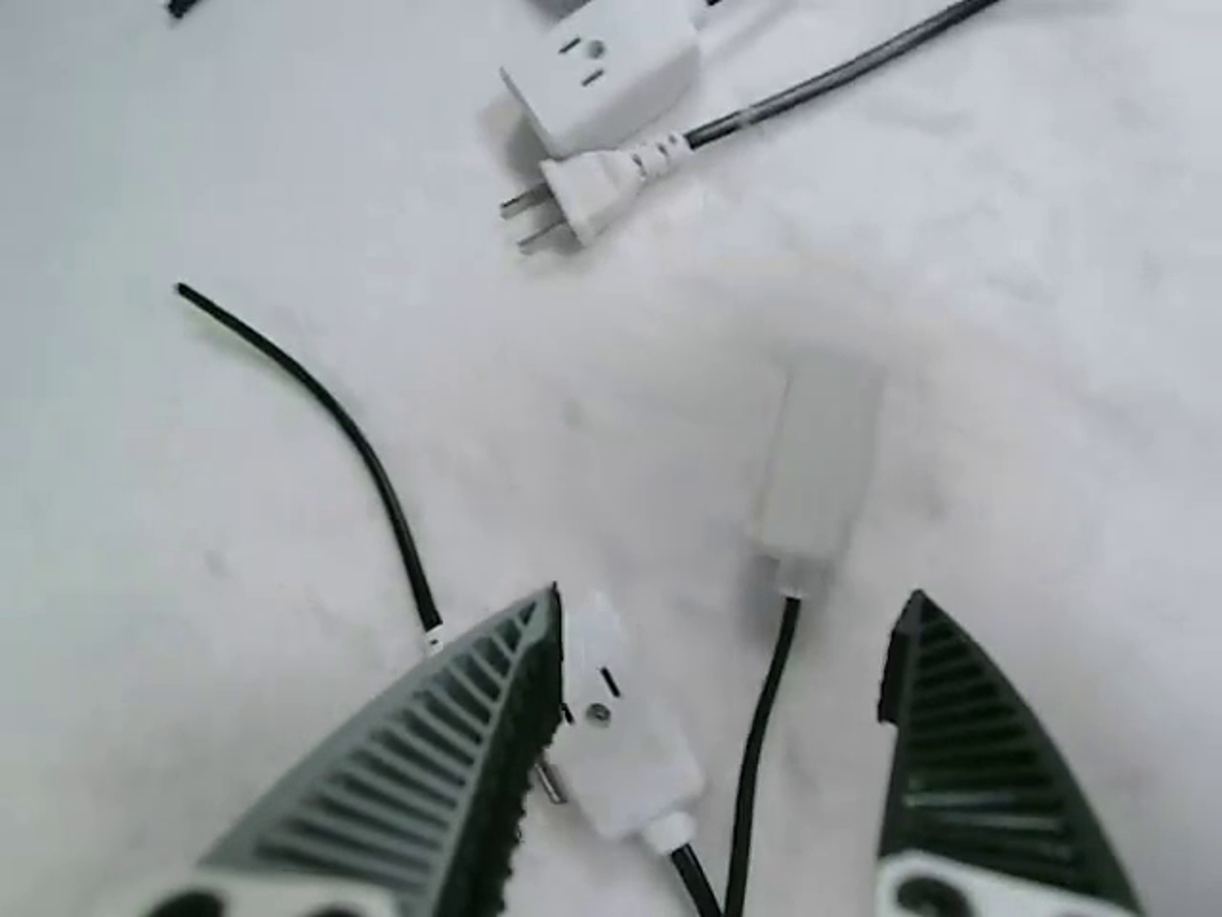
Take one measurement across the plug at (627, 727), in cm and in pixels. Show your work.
Real span ≈ 2.8 cm
Edges: (555, 769), (666, 705)
Apparent span = √((666 - 555)² + (769 - 705)²) = 128 px
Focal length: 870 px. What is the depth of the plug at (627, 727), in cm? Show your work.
Depth = focal length · real span / apparent span = 870 · 2.8 / 128 = 19.0 cm
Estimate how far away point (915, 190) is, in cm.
19.6
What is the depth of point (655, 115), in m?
0.206
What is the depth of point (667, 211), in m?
0.204
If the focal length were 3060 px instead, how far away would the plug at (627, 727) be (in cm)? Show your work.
Depth = focal length · real span / apparent span = 3060 · 2.8 / 128 = 66.9 cm
